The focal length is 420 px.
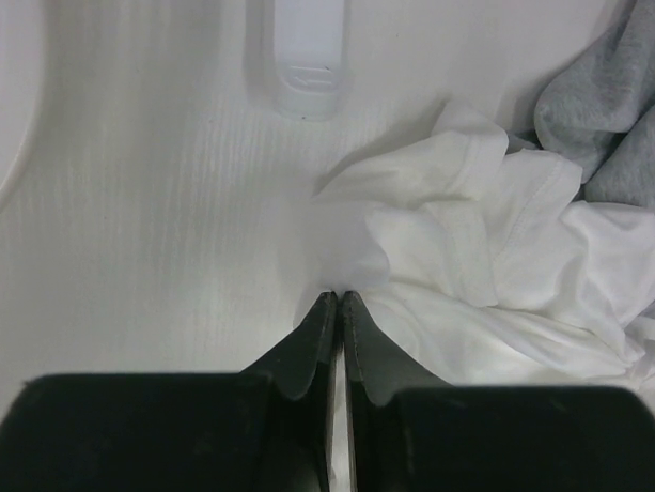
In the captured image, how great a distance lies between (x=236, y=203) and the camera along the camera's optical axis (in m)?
0.20

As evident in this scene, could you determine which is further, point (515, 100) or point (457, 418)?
point (515, 100)

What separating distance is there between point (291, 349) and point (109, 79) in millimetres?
140

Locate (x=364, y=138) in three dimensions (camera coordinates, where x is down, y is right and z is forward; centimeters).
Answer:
(-5.2, 1.8, 20.3)

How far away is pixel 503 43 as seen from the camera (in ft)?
0.68

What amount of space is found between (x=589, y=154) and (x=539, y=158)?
0.06 metres

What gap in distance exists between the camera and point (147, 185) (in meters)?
0.18

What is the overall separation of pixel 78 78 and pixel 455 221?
17.1 centimetres

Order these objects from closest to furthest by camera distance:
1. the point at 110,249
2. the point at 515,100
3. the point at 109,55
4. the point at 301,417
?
the point at 301,417, the point at 109,55, the point at 110,249, the point at 515,100

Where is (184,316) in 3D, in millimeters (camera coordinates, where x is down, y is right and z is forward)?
(34, -70, 204)

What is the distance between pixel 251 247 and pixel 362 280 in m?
0.06

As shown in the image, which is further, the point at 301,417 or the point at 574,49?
the point at 574,49

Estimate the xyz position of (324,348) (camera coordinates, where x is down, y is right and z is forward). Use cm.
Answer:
(2.4, -0.1, 9.6)

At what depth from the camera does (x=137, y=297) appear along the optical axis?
19.5 cm

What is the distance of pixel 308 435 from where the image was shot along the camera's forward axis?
0.207ft

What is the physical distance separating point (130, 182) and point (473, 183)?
0.15 m

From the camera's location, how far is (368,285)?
0.614 feet

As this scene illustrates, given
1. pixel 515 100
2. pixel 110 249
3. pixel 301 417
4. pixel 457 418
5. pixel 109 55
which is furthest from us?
pixel 515 100

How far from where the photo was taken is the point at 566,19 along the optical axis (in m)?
0.21

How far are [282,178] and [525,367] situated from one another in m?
0.18

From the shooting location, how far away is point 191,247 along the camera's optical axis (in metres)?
0.20

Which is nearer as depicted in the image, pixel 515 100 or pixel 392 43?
pixel 392 43

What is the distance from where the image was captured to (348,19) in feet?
0.61
